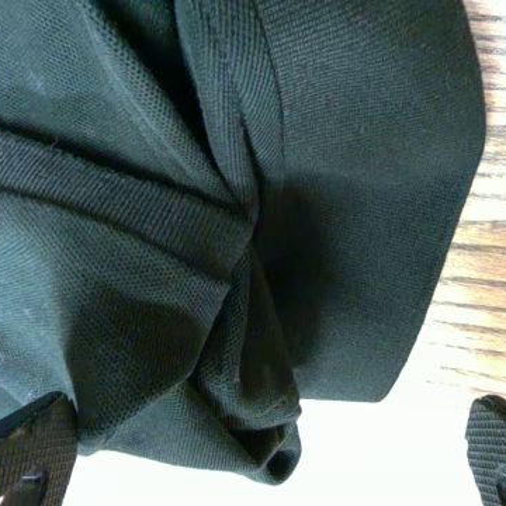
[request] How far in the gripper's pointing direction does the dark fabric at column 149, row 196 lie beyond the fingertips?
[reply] Ignoring sideways offset, the dark fabric at column 149, row 196 is ahead of the fingertips along the gripper's pointing direction by 0.026 m.
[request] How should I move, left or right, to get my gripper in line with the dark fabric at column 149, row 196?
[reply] For alignment with the dark fabric at column 149, row 196, the direction of travel is left.
